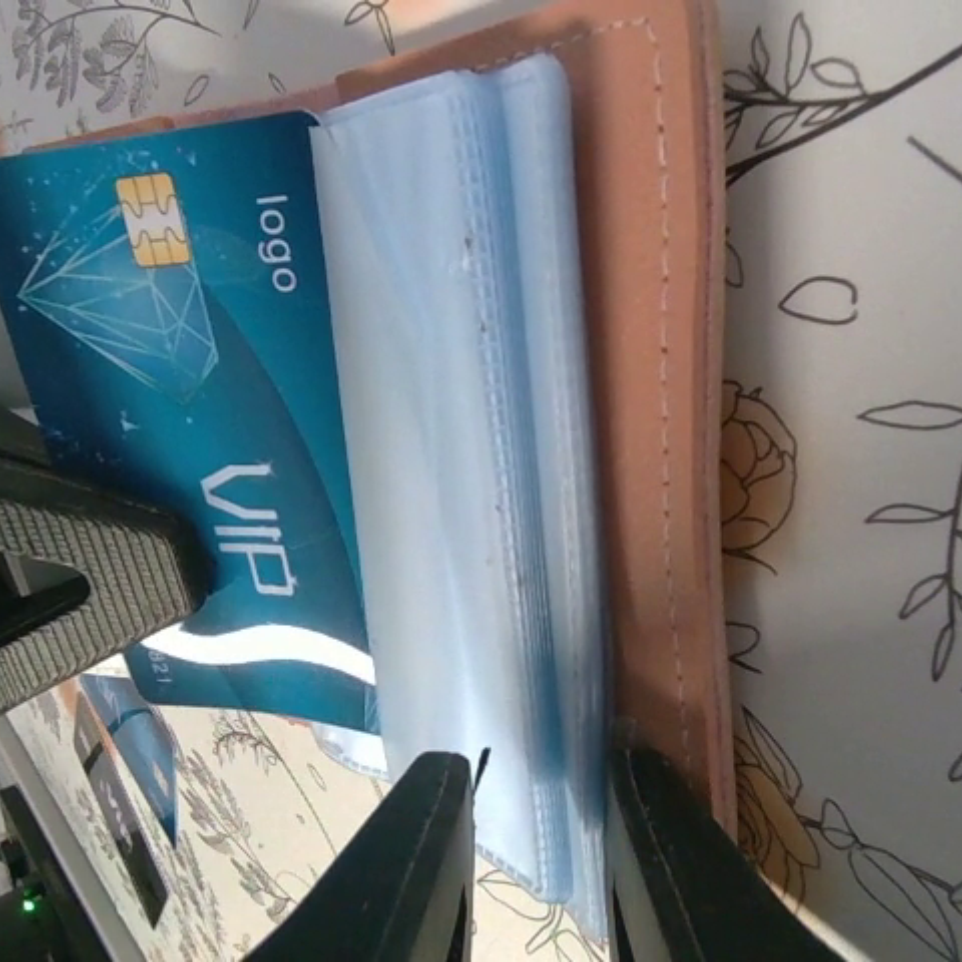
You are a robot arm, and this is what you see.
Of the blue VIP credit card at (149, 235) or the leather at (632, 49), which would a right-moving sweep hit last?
The leather
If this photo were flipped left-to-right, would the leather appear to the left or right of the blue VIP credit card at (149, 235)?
Left
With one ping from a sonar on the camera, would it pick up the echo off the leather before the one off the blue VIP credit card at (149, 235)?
Yes
